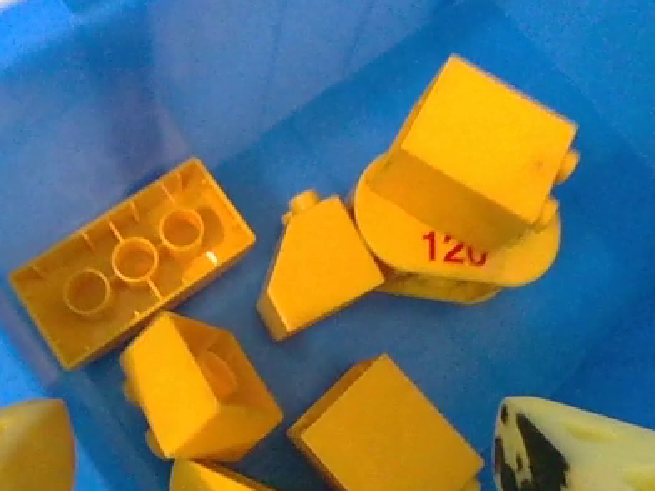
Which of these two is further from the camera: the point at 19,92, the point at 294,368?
The point at 294,368 is farther.
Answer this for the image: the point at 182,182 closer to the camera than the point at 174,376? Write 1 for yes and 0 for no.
0
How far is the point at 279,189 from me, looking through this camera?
8.7 inches or so.
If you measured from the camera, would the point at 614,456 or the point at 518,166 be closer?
The point at 614,456 sits closer.
